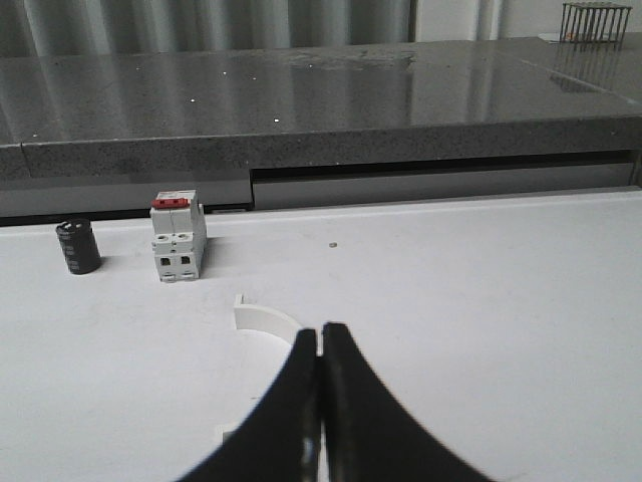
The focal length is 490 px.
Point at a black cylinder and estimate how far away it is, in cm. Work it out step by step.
Position in the image: (74, 233)
Edges: (71, 220), (86, 272)
Apparent size = √((86 − 71)² + (272 − 220)²) = 54 px
Real size ≈ 5.0 cm
Distance = focal length × real size ÷ apparent size = 490 × 5.0 ÷ 54 = 45.4 cm
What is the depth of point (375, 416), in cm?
7.6
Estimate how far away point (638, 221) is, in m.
0.533
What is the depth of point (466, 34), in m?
1.027
